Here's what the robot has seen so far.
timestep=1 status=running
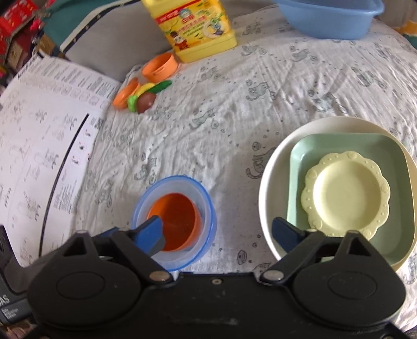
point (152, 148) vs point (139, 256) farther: point (152, 148)
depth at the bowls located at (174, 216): 183 millimetres
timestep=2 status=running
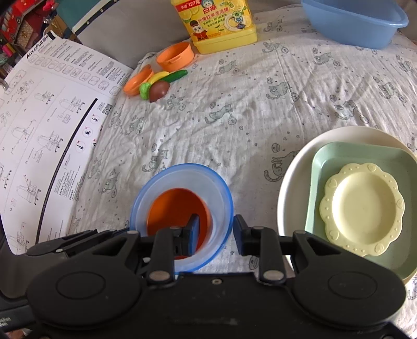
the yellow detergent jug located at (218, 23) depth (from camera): 320 millimetres
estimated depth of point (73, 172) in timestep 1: 428 millimetres
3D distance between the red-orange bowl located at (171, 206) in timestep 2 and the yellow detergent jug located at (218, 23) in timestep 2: 377 millimetres
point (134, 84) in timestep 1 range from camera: 465 millimetres
